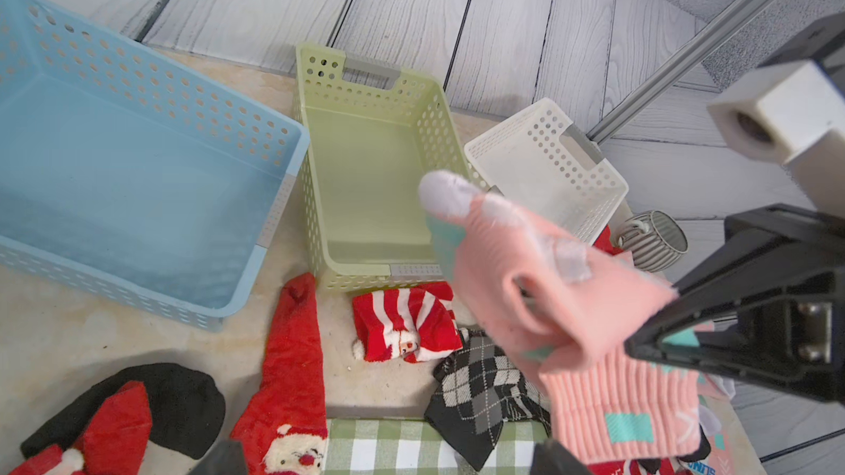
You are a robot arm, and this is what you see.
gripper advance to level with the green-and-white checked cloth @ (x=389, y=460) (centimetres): 15.4
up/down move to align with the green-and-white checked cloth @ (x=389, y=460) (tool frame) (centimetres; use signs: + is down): 23.2
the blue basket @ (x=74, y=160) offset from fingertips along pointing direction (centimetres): 28.4
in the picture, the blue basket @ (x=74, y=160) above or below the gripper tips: above
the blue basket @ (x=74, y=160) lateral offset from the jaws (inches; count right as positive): -11.7
